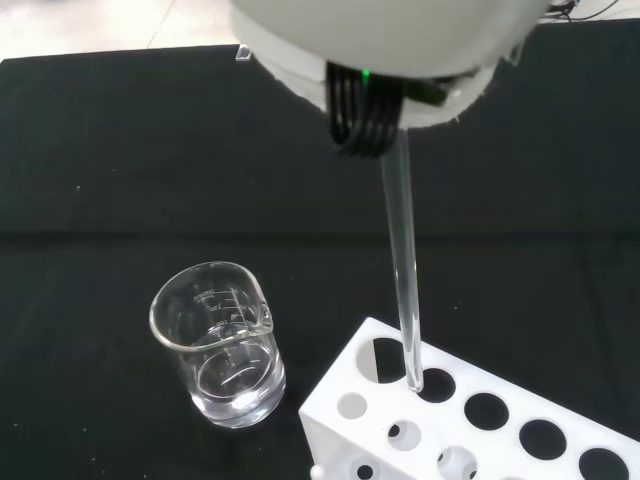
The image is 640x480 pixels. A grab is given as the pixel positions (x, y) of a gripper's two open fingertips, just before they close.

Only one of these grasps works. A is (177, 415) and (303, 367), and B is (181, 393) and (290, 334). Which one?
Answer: B

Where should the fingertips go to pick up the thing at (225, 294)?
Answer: [[148, 361], [281, 302]]

